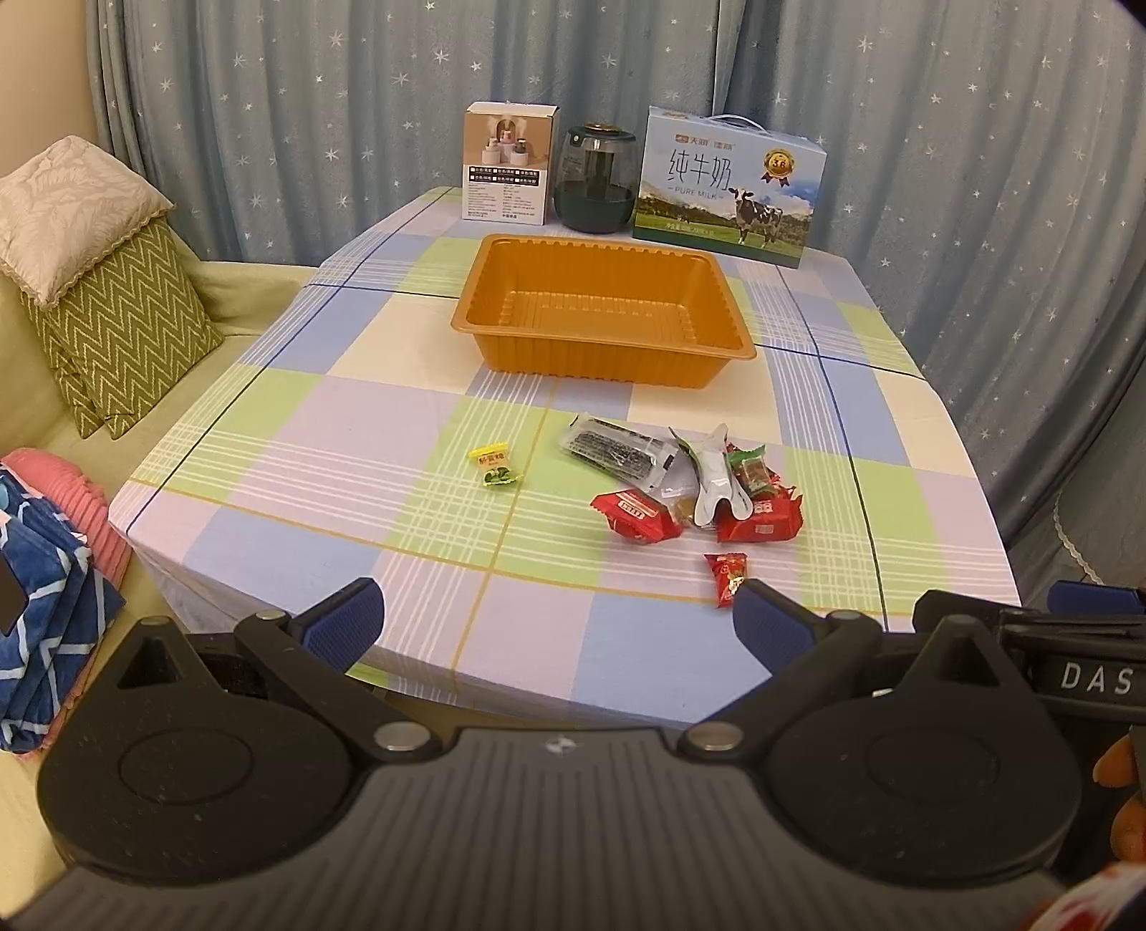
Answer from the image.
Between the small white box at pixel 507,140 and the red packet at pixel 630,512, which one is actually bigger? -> The small white box
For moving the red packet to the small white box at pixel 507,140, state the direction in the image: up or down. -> Up
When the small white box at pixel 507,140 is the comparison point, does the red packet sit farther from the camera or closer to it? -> Closer
